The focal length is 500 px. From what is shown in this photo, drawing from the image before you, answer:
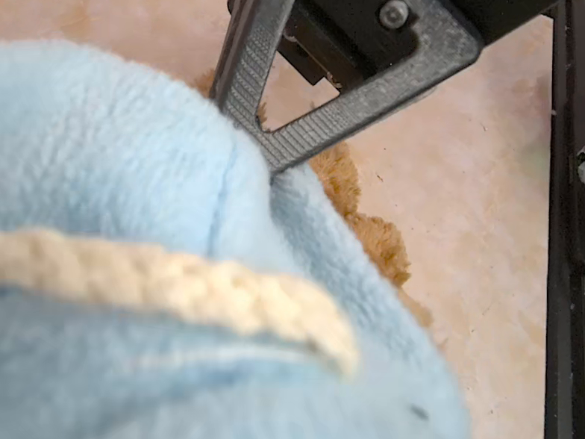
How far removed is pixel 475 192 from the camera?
43.4cm

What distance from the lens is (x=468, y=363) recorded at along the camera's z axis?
35.1 cm

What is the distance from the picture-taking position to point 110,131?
6.2 cm

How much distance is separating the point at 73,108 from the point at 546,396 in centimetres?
36.3

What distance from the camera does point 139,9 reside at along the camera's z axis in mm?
453

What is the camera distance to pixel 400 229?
1.290 feet

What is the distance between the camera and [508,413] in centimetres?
34.0

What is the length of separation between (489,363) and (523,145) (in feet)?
0.69

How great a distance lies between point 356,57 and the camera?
0.15 metres

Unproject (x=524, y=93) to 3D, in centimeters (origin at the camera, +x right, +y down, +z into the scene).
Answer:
(22.4, -12.0, 52.5)

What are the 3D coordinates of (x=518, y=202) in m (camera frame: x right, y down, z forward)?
(0.178, -0.016, 0.440)

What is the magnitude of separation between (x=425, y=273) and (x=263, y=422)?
1.097ft

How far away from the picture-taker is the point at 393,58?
14.5 cm

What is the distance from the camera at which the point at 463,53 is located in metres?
0.14

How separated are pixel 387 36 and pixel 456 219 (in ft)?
0.96

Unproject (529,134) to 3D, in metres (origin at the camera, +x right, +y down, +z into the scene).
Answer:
(0.212, -0.077, 0.491)

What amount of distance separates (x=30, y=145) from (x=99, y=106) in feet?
0.03
